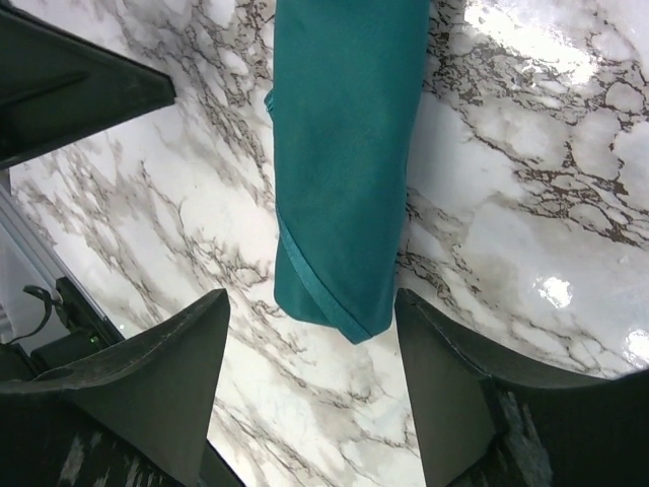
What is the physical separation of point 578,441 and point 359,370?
8.25 inches

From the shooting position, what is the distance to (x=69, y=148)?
1.263 feet

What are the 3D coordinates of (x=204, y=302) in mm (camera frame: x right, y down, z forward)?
(-40, 19, 130)

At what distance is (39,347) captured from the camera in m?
0.423

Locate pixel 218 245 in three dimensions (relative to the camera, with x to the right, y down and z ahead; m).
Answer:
(-0.080, 0.000, 0.293)

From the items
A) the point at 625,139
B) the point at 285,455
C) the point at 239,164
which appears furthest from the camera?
the point at 285,455

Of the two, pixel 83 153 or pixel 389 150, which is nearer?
pixel 389 150

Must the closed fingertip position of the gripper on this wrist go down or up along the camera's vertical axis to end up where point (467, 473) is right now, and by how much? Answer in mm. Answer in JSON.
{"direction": "down", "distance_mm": 24}

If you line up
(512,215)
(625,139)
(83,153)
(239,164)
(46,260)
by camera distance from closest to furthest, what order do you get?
(625,139)
(512,215)
(239,164)
(83,153)
(46,260)

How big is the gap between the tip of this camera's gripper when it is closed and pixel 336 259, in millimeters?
27

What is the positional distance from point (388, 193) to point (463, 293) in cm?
6.9

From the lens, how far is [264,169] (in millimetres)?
246

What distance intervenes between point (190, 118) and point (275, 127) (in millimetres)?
124

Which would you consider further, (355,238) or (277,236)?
(277,236)

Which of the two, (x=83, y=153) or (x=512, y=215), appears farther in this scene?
(x=83, y=153)

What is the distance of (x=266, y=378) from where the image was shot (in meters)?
0.308

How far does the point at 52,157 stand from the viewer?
0.412m

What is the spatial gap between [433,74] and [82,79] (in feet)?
0.509

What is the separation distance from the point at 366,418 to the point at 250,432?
5.35 inches

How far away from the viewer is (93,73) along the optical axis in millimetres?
176

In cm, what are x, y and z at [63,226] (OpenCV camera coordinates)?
(-29.8, -2.1, 44.5)

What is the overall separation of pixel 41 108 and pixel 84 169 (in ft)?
0.759

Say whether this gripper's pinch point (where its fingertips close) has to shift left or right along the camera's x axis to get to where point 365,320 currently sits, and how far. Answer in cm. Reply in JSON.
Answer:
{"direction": "right", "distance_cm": 2.3}

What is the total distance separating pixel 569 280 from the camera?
166mm

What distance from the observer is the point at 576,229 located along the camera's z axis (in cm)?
15.9

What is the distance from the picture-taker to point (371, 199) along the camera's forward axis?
161mm

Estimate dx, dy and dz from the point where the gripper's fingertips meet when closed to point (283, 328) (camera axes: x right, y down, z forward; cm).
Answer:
(-2.5, 3.8, 13.0)
